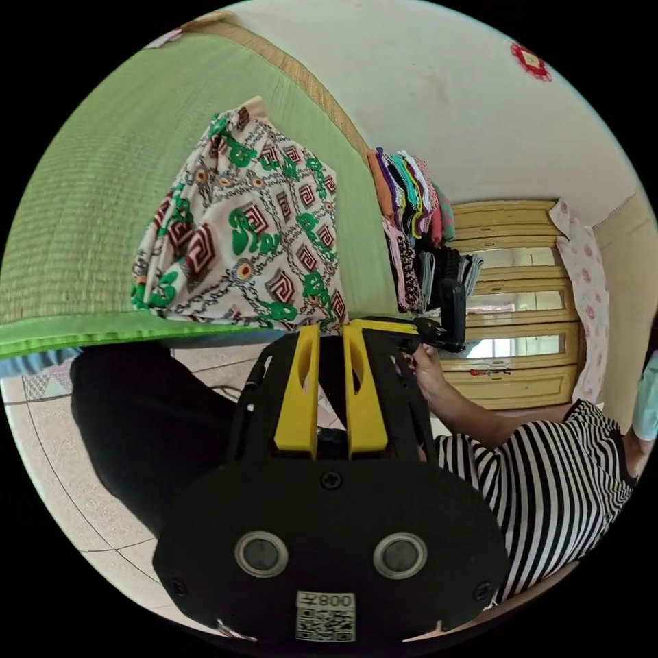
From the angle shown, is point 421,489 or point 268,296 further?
point 268,296

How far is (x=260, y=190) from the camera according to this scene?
26.9 centimetres

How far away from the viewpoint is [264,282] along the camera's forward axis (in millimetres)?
287

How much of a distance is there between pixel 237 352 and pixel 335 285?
652mm

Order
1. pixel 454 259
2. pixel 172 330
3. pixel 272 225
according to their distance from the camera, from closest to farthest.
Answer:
pixel 172 330 → pixel 272 225 → pixel 454 259

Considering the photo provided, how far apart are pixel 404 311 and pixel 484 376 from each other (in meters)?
1.437

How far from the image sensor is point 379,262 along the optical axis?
2.935ft

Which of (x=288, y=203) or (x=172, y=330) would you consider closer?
(x=172, y=330)

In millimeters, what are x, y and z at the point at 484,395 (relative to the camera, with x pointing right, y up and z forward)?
(1647, -672, 1625)

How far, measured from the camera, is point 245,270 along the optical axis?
0.827 feet

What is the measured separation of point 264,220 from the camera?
27.2 cm

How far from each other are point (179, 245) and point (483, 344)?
2.407 metres

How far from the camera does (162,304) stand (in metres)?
0.160

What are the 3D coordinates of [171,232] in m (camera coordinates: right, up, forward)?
(-0.178, 0.112, 0.153)

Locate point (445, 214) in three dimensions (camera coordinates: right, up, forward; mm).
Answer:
(960, 996, 1273)

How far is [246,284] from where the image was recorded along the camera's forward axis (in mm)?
258

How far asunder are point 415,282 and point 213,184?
4.023 ft

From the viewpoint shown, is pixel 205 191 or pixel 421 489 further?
pixel 205 191

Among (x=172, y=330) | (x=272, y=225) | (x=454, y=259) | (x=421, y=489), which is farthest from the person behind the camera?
(x=454, y=259)

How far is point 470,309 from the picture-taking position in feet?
5.828

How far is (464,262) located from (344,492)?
1.915 meters

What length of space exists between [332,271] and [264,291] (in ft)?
0.750

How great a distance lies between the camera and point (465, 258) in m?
1.416
